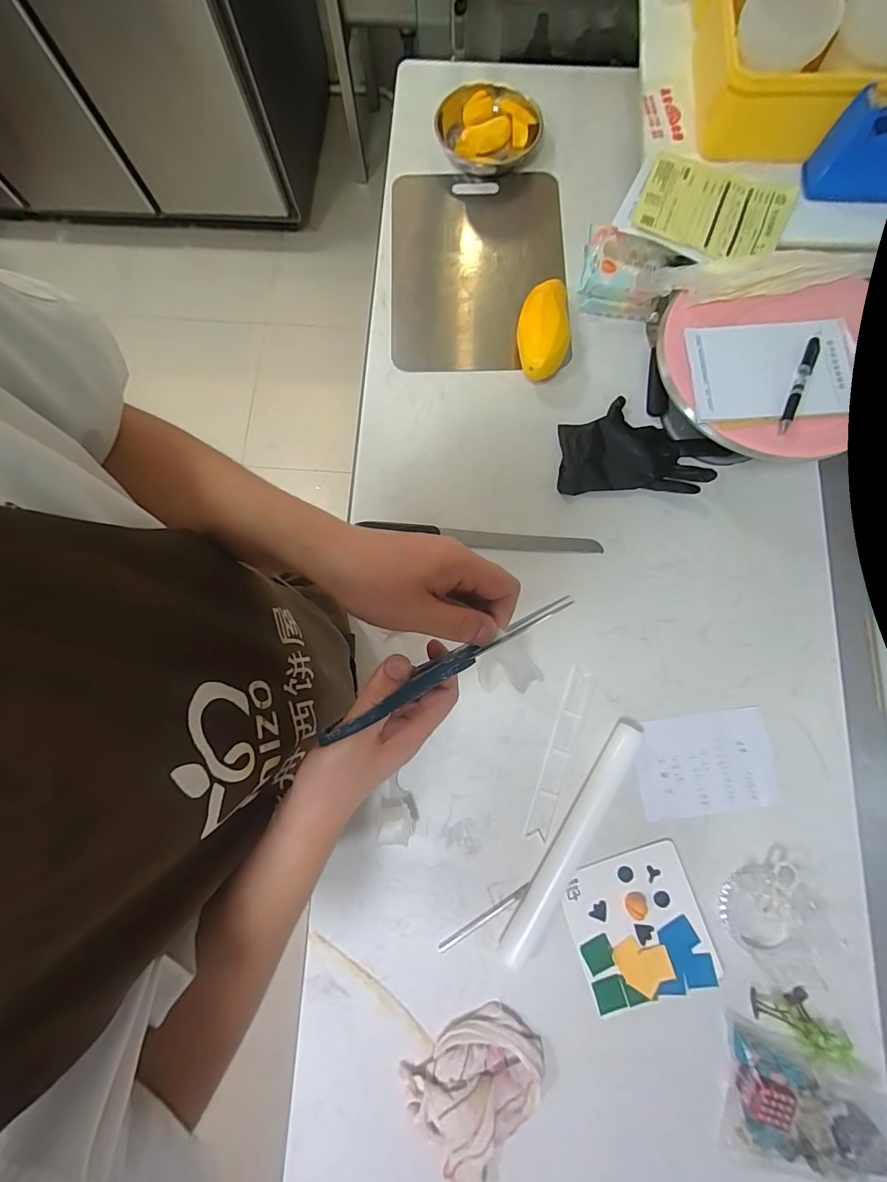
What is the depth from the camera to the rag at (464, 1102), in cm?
49.4
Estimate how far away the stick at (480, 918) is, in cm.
55.2
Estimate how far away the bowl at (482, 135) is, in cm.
74.4
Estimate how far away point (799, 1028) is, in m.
0.495
